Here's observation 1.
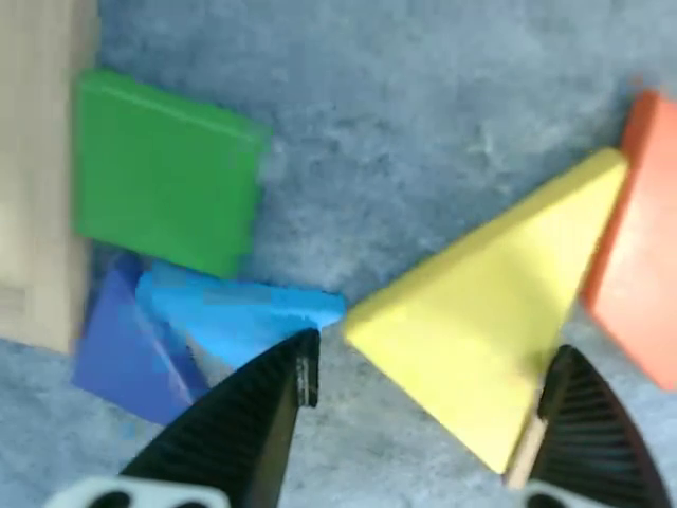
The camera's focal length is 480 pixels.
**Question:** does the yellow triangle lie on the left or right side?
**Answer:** right

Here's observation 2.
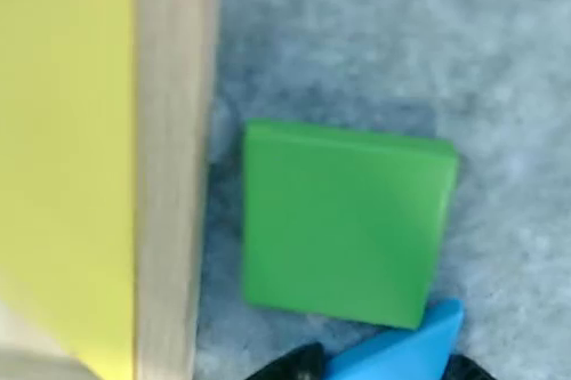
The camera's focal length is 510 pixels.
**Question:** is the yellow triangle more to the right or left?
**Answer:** left

